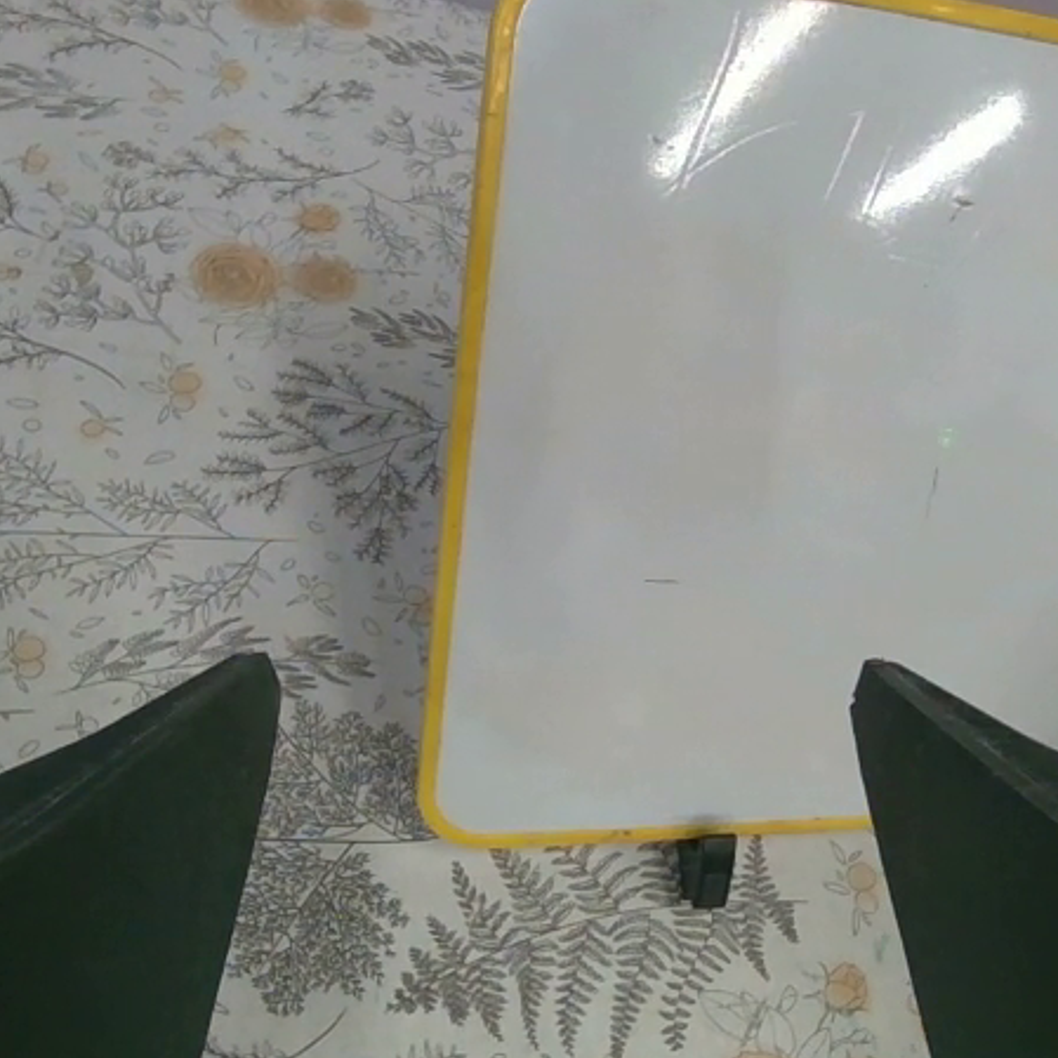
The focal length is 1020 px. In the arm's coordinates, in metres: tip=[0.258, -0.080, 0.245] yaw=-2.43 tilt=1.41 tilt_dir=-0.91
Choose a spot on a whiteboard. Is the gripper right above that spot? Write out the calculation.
Whiteboard: pixel (971, 305)
Spot straight below the gripper: (402, 944)
Gap right in the image ≈ 0.133 m
Gap up in the image ≈ 0.153 m
Image right, in the arm's axes = (cos(yaw), sin(yaw)) = (cos(-2.43), sin(-2.43)) = (-0.757, -0.653)
Image up, in the arm's axes = (-sin(yaw), cos(yaw)) = (0.653, -0.757)
Move = gap right × image right + gap up × image up = 0.133 × (-0.757, -0.653) + 0.153 × (0.653, -0.757) = (-0.001, -0.203) m
Target = tip + move = (0.258, -0.080) + (-0.001, -0.203) = (0.257, -0.283) m
Distance to move = √((-0.001)² + (-0.203)²) = 0.203 m
Lined up (within 0.02 m)? 0.203 ≥ 0.02, so no
